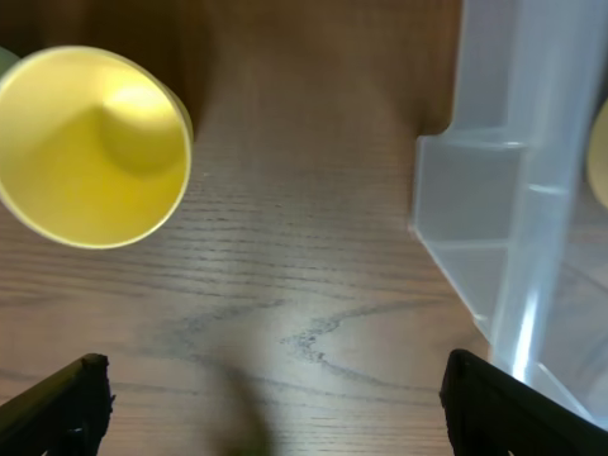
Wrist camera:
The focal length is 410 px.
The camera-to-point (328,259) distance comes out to 0.265 m.
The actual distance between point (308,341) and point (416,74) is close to 0.180 m.
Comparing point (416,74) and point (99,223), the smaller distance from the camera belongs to point (99,223).
